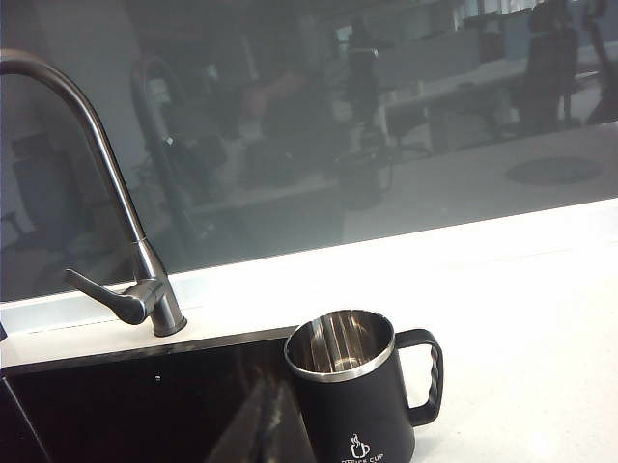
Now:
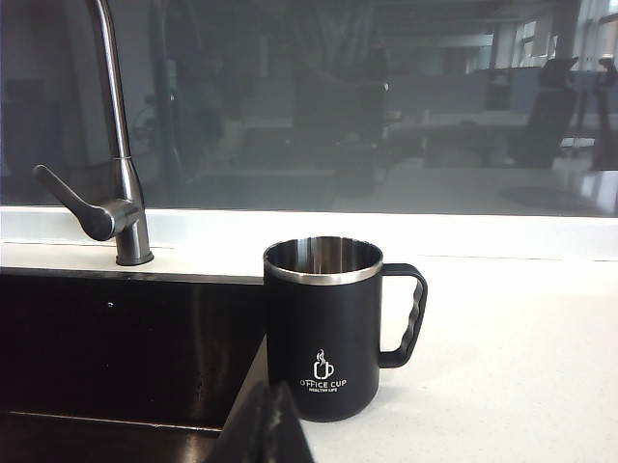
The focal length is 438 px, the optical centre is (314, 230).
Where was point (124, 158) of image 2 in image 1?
[140, 241]
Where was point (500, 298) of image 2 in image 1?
[519, 309]
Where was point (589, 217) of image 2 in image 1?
[597, 201]
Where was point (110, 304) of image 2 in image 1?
[157, 377]
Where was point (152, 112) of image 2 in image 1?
[155, 186]
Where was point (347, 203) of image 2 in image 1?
[355, 231]
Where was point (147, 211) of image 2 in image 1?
[171, 278]
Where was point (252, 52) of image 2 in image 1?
[235, 112]
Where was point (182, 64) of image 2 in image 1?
[173, 136]
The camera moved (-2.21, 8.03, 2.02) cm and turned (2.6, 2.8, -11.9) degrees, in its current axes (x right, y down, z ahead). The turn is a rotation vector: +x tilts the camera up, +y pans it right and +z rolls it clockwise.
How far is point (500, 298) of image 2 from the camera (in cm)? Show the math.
Same point in image 1: (519, 309)
Lens distortion: small
Without the rotation = (519, 309) rotated by (-2.6, -2.8, 11.9) degrees = (473, 366)
Parallax in y = 366 - 298 = 68 px
Pixels from centre = 366 - 230 = 136 px
Depth = (focal length × move down - pixels from centre × move ahead) / parallax = (438 × 8.03 - 136 × 2.02) / 68 = (3517.14 - 274.72) / 68 = 3242.42 / 68 = 47.7 cm
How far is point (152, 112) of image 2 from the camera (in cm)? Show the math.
Same point in image 1: (155, 186)
Lens distortion: small
Without the rotation = (155, 186) rotated by (-2.6, -2.8, 11.9) degrees = (142, 171)
Parallax in y = 171 - 112 = 59 px
Pixels from centre = 171 - 230 = -59 px
Depth = (focal length × move down - pixels from centre × move ahead) / parallax = (438 × 8.03 - (-59) × 2.02) / 59 = (3517.14 - (-119.18)) / 59 = 3636.32 / 59 = 61.6 cm
